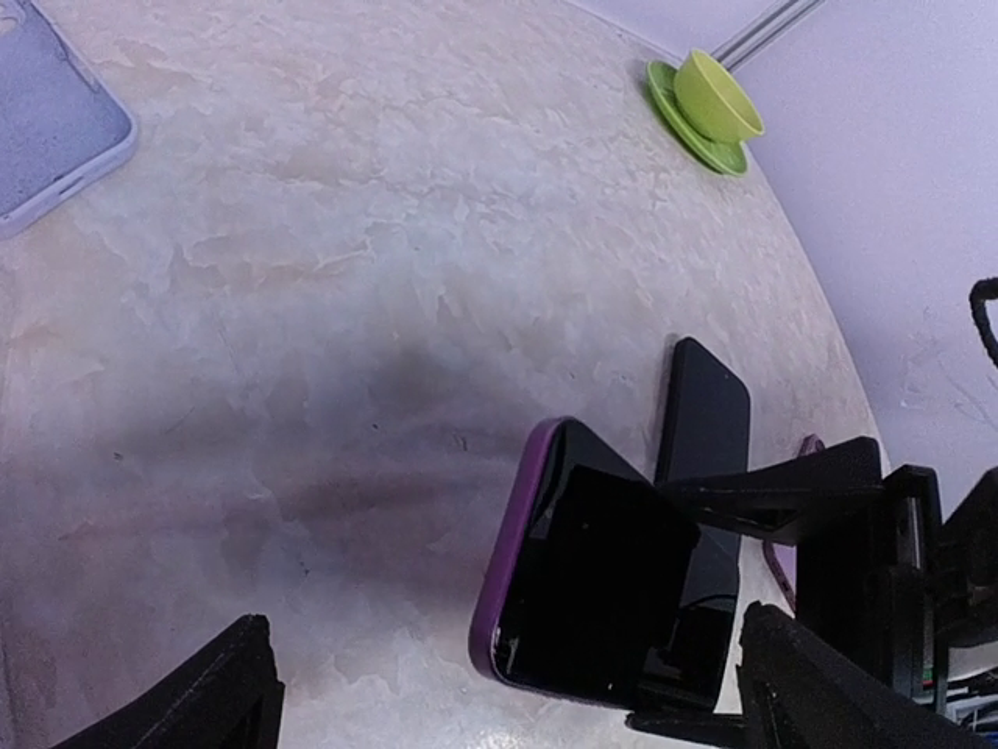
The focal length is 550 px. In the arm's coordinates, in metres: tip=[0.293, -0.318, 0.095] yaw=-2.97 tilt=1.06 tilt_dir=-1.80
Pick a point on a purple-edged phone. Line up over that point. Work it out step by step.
Purple-edged phone: pixel (577, 615)
Spot straight below the gripper: (350, 640)
Offset right in the image ≈ 0.038 m
Offset up in the image ≈ 0.008 m
Image right, in the arm's axes = (cos(yaw), sin(yaw)) = (cos(-2.97), sin(-2.97)) = (-0.985, -0.171)
Image up, in the arm's axes = (-sin(yaw), cos(yaw)) = (0.171, -0.985)
Move = offset right × image right + offset up × image up = 0.038 × (-0.985, -0.171) + 0.008 × (0.171, -0.985) = (-0.036, -0.014) m
New position = tip + move = (0.293, -0.318) + (-0.036, -0.014) = (0.257, -0.332) m
Distance to move = √((-0.036)² + (-0.014)²) = 0.039 m
Already lined up (within 0.02 m)? 0.039 ≥ 0.02, so no
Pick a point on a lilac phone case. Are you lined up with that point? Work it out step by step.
Lilac phone case: pixel (484, 632)
Spot straight below the gripper: (350, 640)
Offset right in the image ≈ 0.007 m
Offset up in the image ≈ 0.004 m
Image right, in the arm's axes = (cos(yaw), sin(yaw)) = (cos(-2.97), sin(-2.97)) = (-0.985, -0.171)
Image up, in the arm's axes = (-sin(yaw), cos(yaw)) = (0.171, -0.985)
Move = offset right × image right + offset up × image up = 0.007 × (-0.985, -0.171) + 0.004 × (0.171, -0.985) = (-0.006, -0.005) m
New position = tip + move = (0.293, -0.318) + (-0.006, -0.005) = (0.287, -0.323) m
Distance to move = √((-0.006)² + (-0.005)²) = 0.008 m
Lined up (within 0.02 m)? 0.008 < 0.02, so yes
